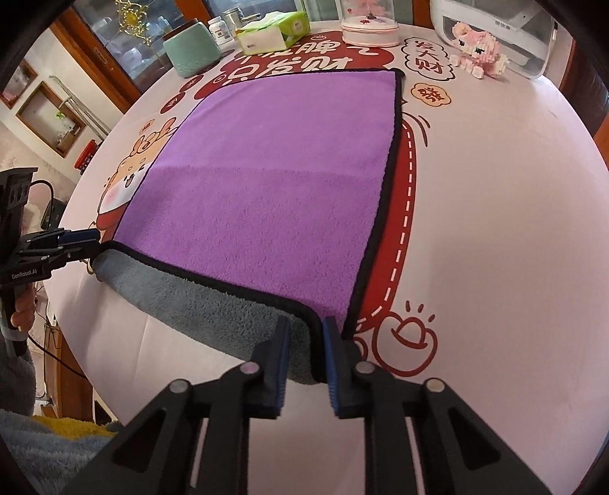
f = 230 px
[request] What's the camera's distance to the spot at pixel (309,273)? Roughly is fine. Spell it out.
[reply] one hundred fifty-three millimetres
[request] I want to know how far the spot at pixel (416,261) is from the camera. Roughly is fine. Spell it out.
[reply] one hundred forty-three millimetres
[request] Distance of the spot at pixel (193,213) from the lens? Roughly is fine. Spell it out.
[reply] one hundred ninety-four millimetres
